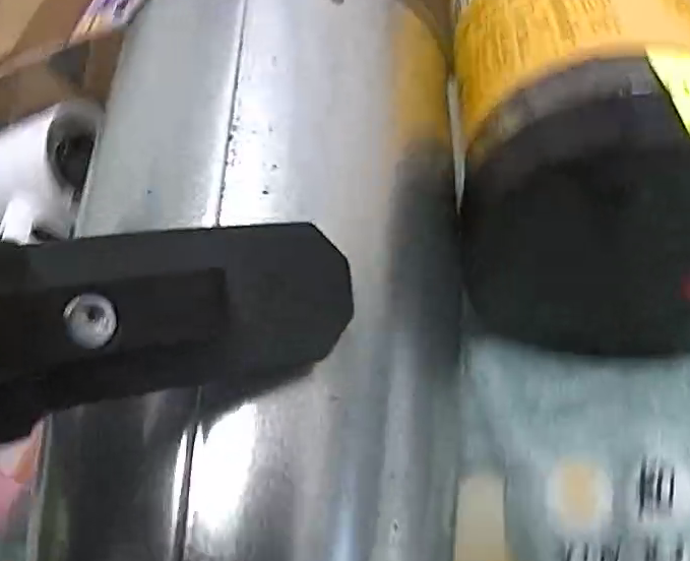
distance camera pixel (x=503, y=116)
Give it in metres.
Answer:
0.11 metres or so.
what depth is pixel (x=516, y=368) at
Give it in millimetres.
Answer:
Looks like 161 millimetres.
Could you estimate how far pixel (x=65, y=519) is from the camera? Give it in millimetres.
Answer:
It's about 82 millimetres away.
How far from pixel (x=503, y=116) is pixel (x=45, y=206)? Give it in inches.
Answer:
Roughly 7 inches in a straight line.
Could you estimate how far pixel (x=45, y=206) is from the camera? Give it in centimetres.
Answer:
Close to 23 centimetres.
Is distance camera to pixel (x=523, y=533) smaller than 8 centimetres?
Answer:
no
